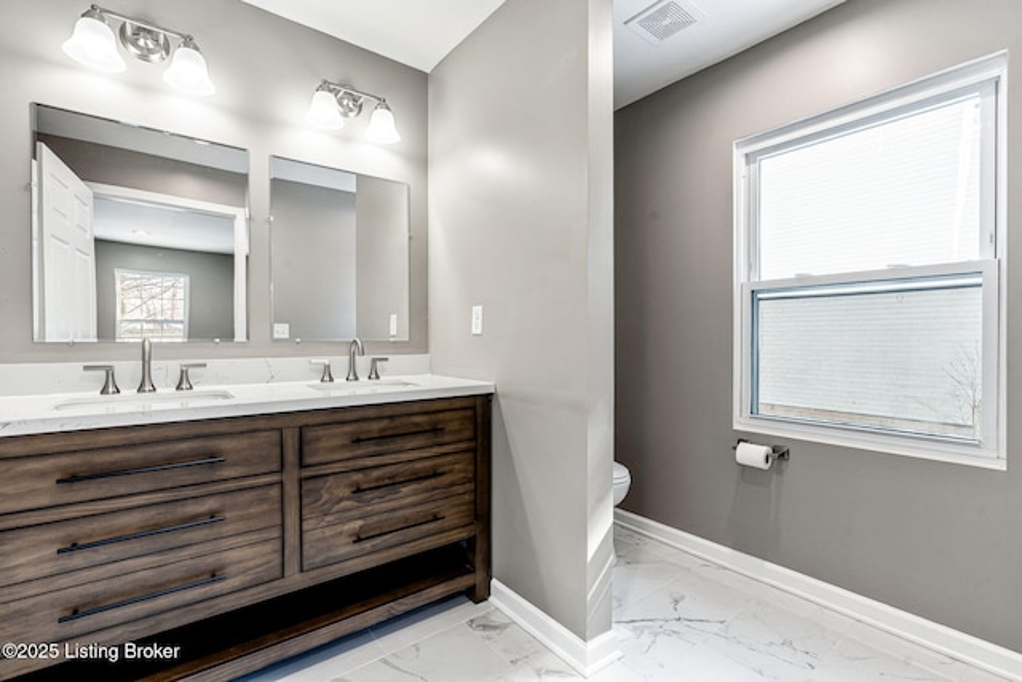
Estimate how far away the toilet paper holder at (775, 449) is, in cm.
208.8
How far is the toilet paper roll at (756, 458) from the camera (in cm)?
209.8
